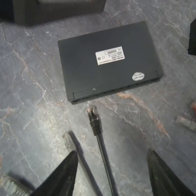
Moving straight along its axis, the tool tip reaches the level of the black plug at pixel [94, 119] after 3.1 in.
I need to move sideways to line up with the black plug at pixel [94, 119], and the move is 1.0 in to the left.
